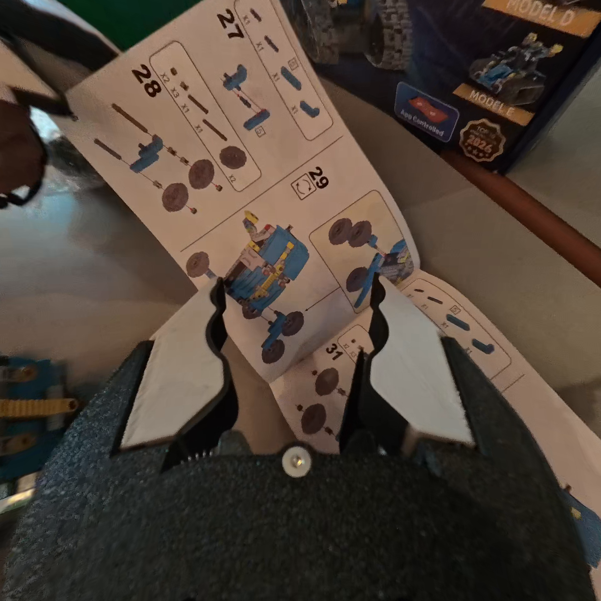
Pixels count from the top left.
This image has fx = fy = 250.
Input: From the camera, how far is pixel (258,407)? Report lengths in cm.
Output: ~16.2cm
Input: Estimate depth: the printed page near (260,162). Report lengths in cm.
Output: ~14.2cm
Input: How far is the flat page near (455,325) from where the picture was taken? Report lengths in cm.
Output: ~14.4cm
